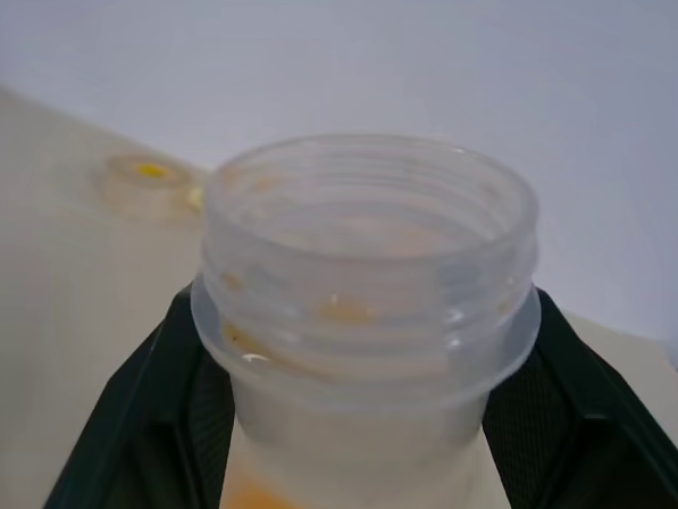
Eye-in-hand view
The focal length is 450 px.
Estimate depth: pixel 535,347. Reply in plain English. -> Pixel 535,347 has a depth from the camera of 69 millimeters.
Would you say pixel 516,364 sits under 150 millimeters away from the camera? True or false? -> True.
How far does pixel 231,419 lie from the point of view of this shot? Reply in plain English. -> The distance from the camera to pixel 231,419 is 72 millimeters.
